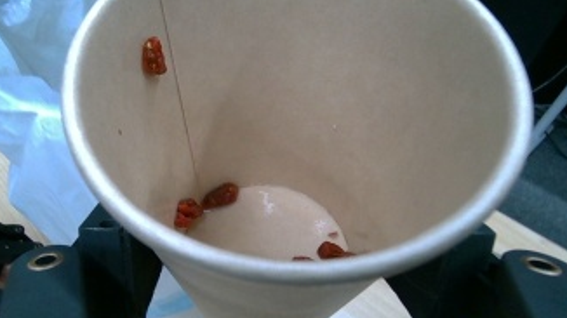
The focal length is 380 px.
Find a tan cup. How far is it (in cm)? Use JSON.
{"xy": [305, 145], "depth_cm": 12.8}
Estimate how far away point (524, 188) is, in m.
1.381
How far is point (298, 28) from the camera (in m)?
0.093
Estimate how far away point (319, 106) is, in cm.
11.0
